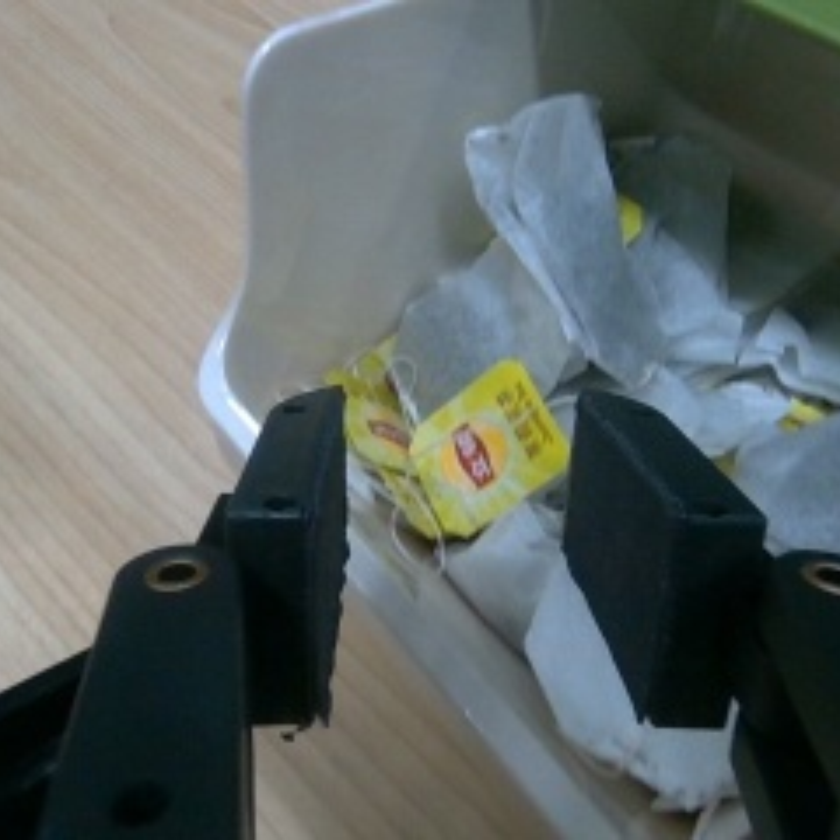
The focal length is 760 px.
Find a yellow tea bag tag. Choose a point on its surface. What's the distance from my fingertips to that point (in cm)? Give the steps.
Where the fingertips would meet: pixel (443, 463), depth ≈ 11.2 cm
Yellow tea bag tag: pixel (491, 446), depth ≈ 15.6 cm
Forward = object depth - fingertip depth = 15.6 - 11.2 = 4.4 cm
Right of the fingertips ≈ 1.3 cm
Down from the fingertips ≈ -0.1 cm
Total distance = √(forward² + right² + down²) = √(4.4² + 1.3² + (-0.1)²) = 4.6 cm
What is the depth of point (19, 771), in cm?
6.2
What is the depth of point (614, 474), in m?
0.09
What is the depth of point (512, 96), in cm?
15.9
